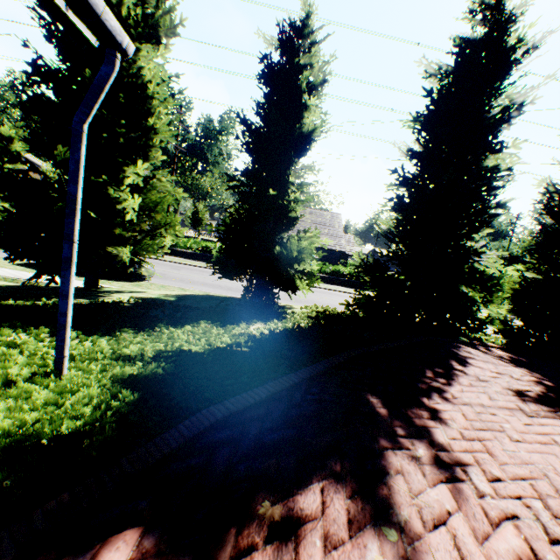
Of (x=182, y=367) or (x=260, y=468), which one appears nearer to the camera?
(x=260, y=468)

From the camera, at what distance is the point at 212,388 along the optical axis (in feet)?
10.8

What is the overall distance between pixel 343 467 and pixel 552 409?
13.0 ft

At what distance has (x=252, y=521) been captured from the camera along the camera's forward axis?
5.70ft

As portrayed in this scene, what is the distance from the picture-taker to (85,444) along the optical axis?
2117 millimetres

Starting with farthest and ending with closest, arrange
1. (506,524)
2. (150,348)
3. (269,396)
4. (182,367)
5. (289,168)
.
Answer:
(289,168), (150,348), (182,367), (269,396), (506,524)

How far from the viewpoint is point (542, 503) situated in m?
2.24

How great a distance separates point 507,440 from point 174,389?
3632 millimetres

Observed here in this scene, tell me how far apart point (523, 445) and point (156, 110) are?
10.9 meters

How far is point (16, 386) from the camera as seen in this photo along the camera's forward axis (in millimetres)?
2656

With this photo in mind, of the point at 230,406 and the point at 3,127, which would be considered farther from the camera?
the point at 3,127

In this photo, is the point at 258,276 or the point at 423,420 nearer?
the point at 423,420

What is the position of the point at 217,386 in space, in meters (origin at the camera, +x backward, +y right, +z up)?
(-3.22, -0.72, -1.22)

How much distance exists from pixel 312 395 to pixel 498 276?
25.9ft

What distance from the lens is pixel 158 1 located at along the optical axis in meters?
7.65

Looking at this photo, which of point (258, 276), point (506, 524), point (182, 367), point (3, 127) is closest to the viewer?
point (506, 524)

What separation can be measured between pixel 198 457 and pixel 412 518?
1.57 meters

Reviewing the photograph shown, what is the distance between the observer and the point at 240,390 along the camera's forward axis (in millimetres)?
3371

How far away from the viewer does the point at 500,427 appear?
10.8 ft

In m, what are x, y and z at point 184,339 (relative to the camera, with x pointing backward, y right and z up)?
(-4.94, -1.69, -1.06)

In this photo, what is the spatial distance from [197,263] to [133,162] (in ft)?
50.8

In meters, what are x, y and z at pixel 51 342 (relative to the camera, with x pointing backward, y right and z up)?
(-3.55, -2.90, -0.79)

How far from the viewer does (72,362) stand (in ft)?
10.7
